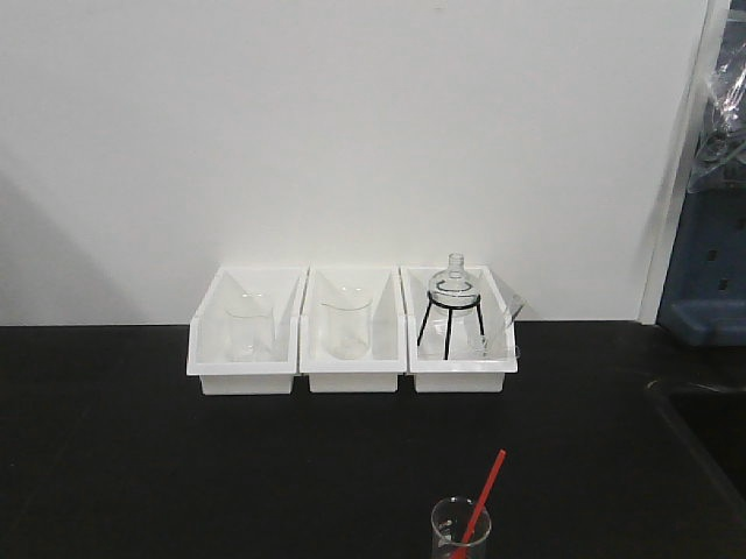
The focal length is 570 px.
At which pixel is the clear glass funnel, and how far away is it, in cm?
(500, 308), 88.5 cm
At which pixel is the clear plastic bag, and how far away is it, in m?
(718, 164), 0.842 m
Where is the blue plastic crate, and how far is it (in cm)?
(703, 302), 100.6 cm
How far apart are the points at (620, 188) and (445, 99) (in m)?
0.34
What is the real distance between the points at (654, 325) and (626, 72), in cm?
44.3
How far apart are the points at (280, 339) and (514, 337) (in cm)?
39.7
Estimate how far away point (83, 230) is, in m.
0.97
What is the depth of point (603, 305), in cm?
105.7
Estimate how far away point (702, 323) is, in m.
0.96
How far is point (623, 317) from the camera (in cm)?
106.3
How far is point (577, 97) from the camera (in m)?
0.90
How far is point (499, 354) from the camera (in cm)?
84.5
